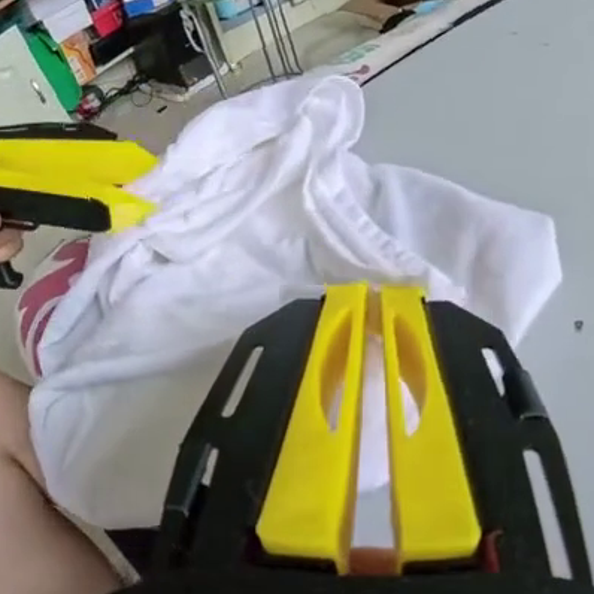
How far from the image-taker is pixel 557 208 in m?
0.311

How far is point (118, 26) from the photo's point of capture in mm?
2307

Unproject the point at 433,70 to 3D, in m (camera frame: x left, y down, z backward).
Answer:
(-0.178, -0.314, -0.508)

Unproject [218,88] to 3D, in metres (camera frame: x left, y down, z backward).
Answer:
(0.507, -1.240, -2.359)

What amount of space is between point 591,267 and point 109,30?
9.900 feet

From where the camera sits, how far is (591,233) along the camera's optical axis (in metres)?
0.284

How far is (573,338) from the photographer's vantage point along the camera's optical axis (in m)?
0.242

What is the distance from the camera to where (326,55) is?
2.222 metres

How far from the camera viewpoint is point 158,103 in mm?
2498

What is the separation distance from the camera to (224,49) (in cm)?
240.6

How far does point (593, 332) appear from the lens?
0.784 ft

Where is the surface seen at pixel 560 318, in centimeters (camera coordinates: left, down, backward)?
(-18.3, 1.5, -25.4)

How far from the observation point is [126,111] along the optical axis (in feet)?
8.528
